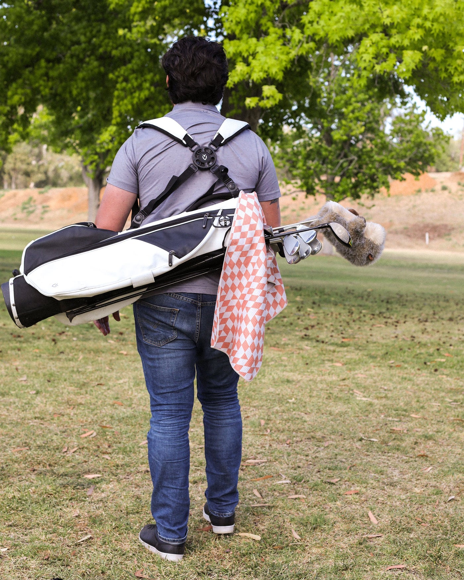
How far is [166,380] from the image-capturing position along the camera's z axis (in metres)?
2.65

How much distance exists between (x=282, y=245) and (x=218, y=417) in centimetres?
84

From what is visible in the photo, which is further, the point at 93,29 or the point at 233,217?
the point at 93,29

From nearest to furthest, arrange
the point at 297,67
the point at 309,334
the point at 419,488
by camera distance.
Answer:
1. the point at 419,488
2. the point at 309,334
3. the point at 297,67

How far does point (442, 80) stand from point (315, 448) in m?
9.01

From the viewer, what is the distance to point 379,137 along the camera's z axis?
30.5 m

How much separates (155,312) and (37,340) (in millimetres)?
5406

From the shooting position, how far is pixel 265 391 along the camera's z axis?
18.7 feet

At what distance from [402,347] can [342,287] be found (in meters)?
8.52

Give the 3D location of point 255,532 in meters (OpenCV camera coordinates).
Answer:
(0.12, 1.19, 3.06)

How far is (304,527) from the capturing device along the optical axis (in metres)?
3.12

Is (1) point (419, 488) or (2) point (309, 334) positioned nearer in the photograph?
(1) point (419, 488)

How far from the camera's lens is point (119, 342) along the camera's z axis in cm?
779

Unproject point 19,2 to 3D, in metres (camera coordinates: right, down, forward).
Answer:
(-4.58, -6.19, 13.44)

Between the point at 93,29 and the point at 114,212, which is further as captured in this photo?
the point at 93,29

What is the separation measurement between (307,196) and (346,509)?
31.7 meters

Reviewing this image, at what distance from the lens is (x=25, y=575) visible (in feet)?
8.43

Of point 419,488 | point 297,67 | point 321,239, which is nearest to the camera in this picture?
point 419,488

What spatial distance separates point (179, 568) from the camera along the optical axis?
2686 mm

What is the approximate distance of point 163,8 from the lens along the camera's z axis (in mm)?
12461

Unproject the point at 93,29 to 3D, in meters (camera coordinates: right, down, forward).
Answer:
(-2.98, -5.62, 13.44)

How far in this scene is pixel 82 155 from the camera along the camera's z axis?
73.4 ft

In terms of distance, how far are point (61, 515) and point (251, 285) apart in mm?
1594
